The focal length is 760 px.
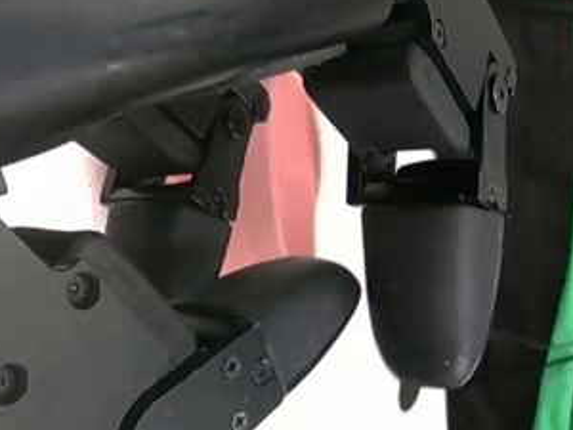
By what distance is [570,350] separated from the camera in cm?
90.4

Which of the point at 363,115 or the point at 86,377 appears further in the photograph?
the point at 363,115

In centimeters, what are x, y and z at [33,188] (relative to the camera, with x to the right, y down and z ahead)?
(-10.2, -1.1, 33.2)

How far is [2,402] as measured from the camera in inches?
3.22

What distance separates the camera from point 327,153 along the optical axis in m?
0.530

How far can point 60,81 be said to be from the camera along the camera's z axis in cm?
6.6

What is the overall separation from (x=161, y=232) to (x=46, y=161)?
0.217m

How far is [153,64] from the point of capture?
0.072m

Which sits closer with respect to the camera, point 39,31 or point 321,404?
point 39,31

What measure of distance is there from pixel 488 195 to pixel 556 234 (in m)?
0.783

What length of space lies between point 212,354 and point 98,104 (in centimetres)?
4.3

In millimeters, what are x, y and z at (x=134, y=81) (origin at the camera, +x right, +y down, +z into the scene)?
(-13, -12, 71)

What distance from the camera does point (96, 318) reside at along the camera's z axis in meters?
0.089

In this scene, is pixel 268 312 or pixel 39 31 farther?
pixel 268 312

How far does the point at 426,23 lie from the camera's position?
115 mm

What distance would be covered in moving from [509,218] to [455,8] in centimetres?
80.1

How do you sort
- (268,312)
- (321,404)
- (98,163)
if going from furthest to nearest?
1. (321,404)
2. (98,163)
3. (268,312)

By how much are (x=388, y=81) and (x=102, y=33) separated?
59 mm

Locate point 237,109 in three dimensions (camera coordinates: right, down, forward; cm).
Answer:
(-0.9, -2.0, 14.5)

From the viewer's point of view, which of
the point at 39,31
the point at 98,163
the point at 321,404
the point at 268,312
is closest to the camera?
the point at 39,31

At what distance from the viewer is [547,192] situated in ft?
2.794

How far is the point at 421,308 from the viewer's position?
132 millimetres

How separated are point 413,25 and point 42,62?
2.63 inches
